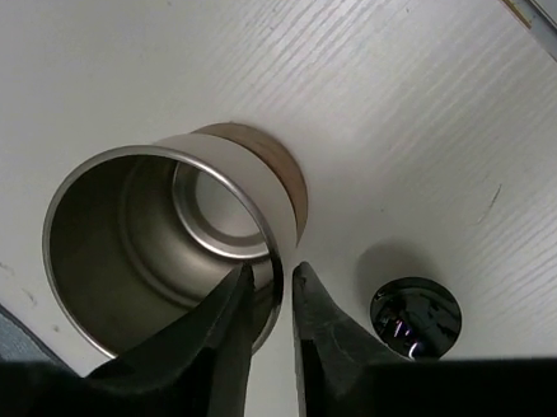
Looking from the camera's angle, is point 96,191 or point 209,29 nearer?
point 96,191

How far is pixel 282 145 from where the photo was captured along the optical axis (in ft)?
0.729

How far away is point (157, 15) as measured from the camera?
8.52 inches

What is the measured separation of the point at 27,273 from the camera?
27.0cm

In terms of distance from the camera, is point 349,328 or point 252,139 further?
point 252,139

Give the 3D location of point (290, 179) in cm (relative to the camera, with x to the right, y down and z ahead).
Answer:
(0.5, -1.2, 21.5)

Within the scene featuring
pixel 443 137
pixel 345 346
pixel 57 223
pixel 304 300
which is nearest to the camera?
pixel 345 346

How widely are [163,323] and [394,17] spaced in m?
0.149

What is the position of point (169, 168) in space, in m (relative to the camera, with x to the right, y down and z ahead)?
(-0.046, -0.017, 0.216)

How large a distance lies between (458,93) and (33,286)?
0.234 metres

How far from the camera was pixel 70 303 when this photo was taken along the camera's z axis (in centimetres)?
16.5

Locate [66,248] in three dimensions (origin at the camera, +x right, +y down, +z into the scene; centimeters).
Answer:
(-7.0, 1.3, 16.6)

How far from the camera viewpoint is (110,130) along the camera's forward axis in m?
0.237

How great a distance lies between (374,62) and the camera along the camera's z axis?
0.205 meters

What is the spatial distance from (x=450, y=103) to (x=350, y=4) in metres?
0.057

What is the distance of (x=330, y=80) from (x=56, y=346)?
0.680ft

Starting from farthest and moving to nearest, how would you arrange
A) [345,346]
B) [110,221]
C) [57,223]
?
[110,221]
[57,223]
[345,346]

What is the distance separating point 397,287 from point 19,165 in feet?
0.628

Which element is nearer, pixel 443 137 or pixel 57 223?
pixel 57 223

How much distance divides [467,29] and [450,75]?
0.060ft

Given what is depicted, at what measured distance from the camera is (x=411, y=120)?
0.208 m

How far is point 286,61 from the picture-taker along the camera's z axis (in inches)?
8.33

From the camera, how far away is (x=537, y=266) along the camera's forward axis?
0.708 feet
